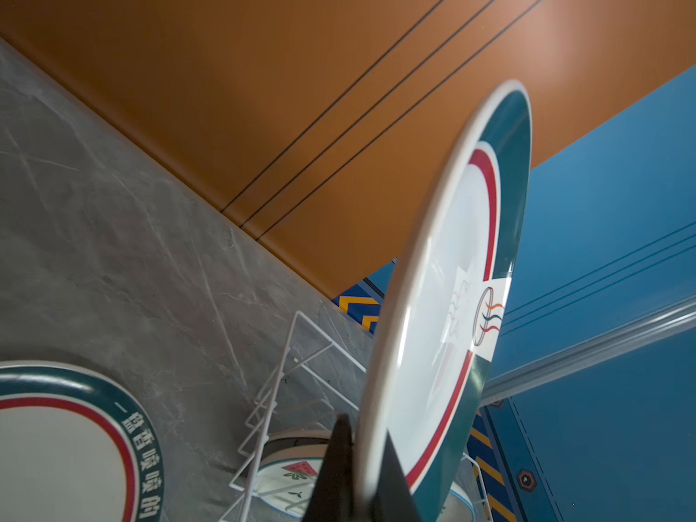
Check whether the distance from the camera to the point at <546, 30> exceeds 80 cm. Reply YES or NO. NO
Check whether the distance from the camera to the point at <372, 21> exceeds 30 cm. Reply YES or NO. YES
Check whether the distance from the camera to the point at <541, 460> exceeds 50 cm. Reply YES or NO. YES
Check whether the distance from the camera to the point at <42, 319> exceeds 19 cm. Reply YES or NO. YES
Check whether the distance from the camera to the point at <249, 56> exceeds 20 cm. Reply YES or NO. YES
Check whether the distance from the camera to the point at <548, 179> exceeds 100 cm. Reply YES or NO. NO
